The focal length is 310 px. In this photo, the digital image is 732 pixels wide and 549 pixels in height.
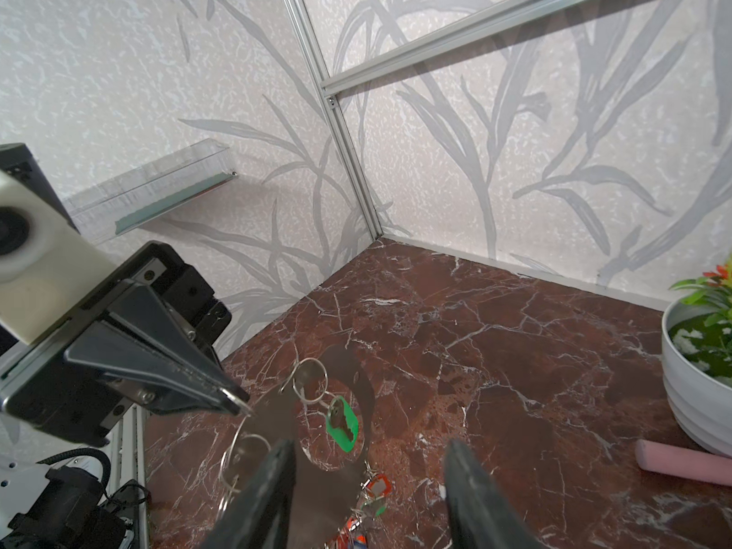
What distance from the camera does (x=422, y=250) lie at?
0.777 metres

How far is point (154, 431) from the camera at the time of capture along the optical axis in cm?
61.5

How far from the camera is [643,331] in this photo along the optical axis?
0.419 m

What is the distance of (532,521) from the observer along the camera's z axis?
0.310 metres

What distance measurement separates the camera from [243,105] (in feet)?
2.290

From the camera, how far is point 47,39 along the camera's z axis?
1.669 feet

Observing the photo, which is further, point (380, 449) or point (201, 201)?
point (201, 201)

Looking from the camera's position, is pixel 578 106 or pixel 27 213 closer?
pixel 27 213

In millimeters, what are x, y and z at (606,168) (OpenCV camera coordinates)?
(337, -139, 435)

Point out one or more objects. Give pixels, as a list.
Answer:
- flat grey oval keyring plate (277, 415)

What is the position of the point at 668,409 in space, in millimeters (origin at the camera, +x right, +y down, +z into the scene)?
(335, 140, 343)

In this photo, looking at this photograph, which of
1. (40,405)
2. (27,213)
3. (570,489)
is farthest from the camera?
(570,489)

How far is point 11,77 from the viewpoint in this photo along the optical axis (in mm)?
496

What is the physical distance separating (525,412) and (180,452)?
57.4 centimetres

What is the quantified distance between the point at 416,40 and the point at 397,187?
332mm

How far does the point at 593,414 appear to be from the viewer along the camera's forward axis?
14.34 inches

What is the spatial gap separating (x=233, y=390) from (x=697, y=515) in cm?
40.9

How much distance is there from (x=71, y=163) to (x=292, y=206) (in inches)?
16.82
